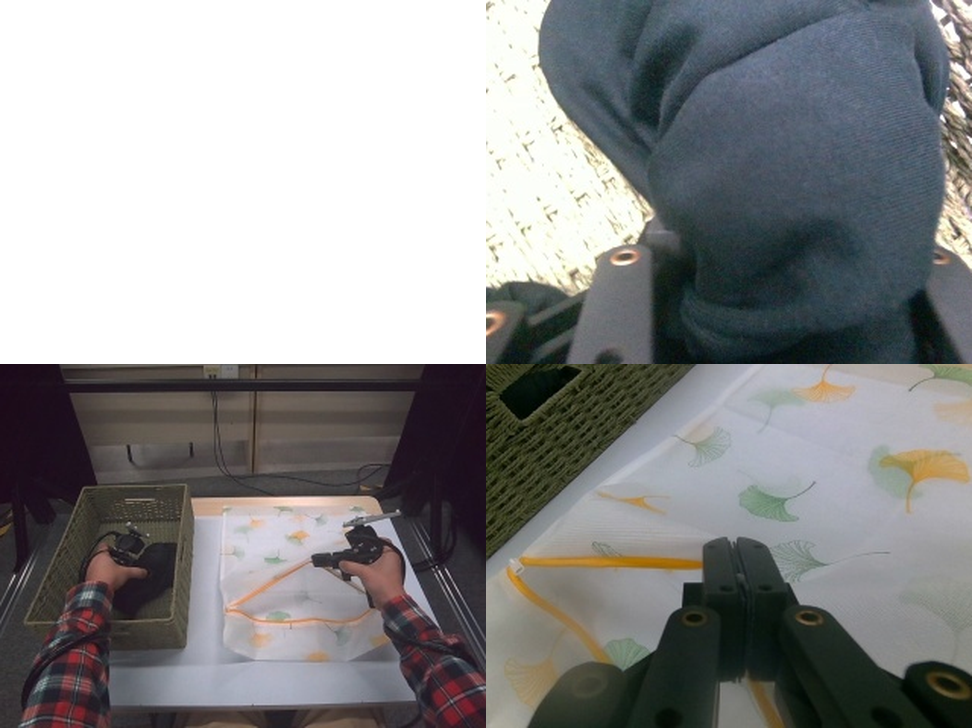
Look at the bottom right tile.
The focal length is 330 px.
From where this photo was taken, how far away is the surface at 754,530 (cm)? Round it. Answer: 25 cm
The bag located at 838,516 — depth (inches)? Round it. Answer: 10 in
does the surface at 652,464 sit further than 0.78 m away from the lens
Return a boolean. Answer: False
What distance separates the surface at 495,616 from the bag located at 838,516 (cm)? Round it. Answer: 28 cm
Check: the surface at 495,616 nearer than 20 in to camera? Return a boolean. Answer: True
